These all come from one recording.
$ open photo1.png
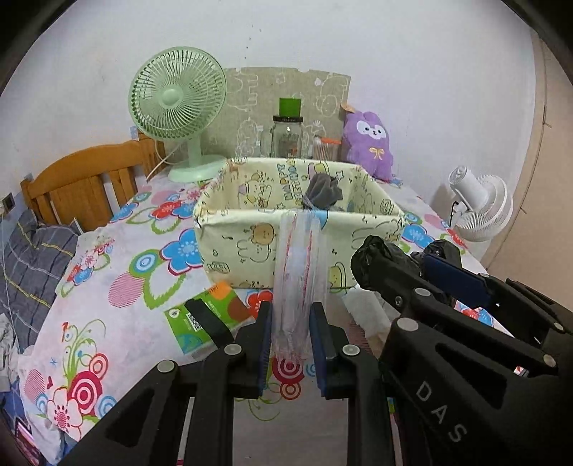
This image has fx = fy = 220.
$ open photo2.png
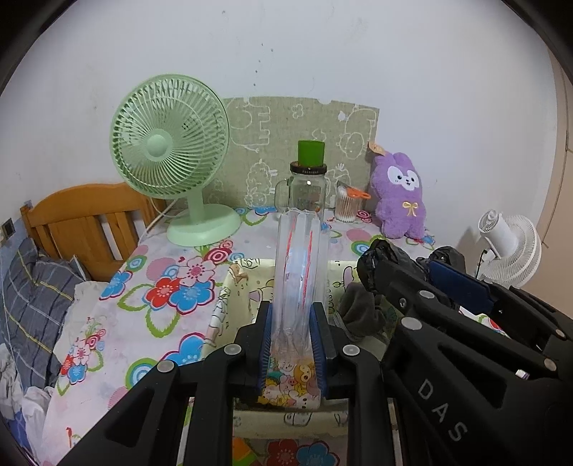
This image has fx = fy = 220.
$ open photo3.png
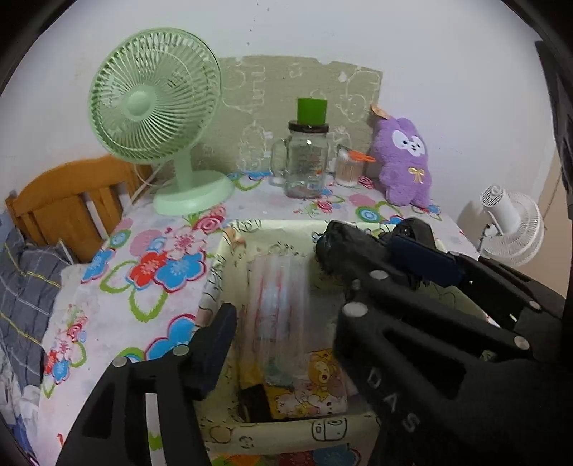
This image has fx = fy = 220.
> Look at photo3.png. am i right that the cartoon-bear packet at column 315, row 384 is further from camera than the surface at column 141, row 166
Nope.
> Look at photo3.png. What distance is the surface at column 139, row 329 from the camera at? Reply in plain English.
The estimated depth of the surface at column 139, row 329 from the camera is 19.4 cm.
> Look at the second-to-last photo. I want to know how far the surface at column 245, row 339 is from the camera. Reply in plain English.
From where the picture was taken, the surface at column 245, row 339 is about 8.6 cm away.
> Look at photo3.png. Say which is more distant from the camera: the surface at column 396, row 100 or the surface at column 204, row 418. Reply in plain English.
Of the surface at column 396, row 100 and the surface at column 204, row 418, the more distant from the viewpoint is the surface at column 396, row 100.
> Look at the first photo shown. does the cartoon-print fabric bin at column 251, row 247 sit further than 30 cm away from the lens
Nope.
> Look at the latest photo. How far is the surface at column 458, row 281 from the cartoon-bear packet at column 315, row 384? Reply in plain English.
The 3D distance between the surface at column 458, row 281 and the cartoon-bear packet at column 315, row 384 comes to 11.5 cm.
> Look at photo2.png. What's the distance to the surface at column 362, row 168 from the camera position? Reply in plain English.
The z-distance from the camera to the surface at column 362, row 168 is 52.6 cm.
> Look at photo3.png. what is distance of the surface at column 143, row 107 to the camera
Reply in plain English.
Seen from the camera, the surface at column 143, row 107 lies at a depth of 19.1 cm.
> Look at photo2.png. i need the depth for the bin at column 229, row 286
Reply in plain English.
Relative to the camera, the bin at column 229, row 286 sits at a depth of 19.2 cm.
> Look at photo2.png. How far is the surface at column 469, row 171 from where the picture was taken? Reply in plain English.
The camera sees the surface at column 469, row 171 at a depth of 50.9 cm.
